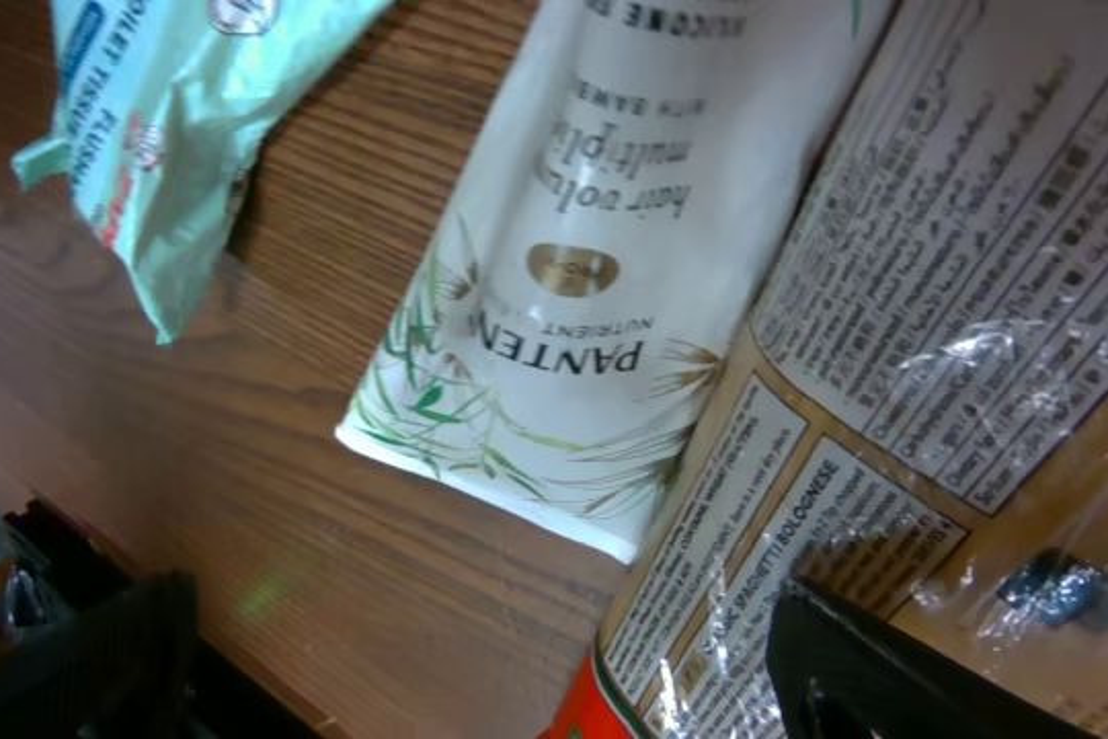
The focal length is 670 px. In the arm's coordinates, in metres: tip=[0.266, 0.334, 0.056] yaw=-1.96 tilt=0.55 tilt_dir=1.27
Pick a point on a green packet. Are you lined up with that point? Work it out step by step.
Green packet: at (189, 70)
Going straight down, the gripper lands at: (584, 476)
Gap right in the image ≈ -0.091 m
Gap up in the image ≈ 0.066 m
Image right, in the arm's axes = (cos(yaw), sin(yaw)) = (cos(-1.96), sin(-1.96)) = (-0.379, -0.925)
Image up, in the arm's axes = (-sin(yaw), cos(yaw)) = (0.925, -0.379)
Move = gap right · image right + gap up · image up = -0.091 · (-0.379, -0.925) + 0.066 · (0.925, -0.379) = (0.096, 0.059) m
Goal = tip + move = (0.266, 0.334) + (0.096, 0.059) = (0.362, 0.393) m
Distance to move = √(0.096² + 0.059²) = 0.113 m
Lined up (within 0.02 m)? 0.113 ≥ 0.02, so no
